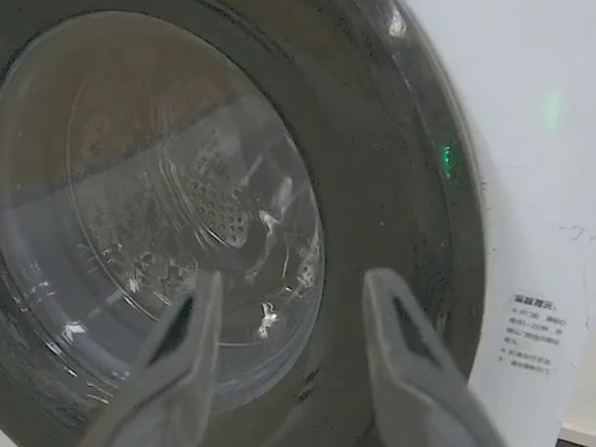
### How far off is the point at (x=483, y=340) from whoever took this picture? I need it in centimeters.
~35.3cm

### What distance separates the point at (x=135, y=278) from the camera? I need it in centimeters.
~49.2cm

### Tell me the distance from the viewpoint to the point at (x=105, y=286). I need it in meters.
~0.509m

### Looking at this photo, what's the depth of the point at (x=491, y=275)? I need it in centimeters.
~33.9cm

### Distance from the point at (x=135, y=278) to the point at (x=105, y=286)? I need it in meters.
~0.038m

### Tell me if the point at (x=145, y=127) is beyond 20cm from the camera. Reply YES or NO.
YES

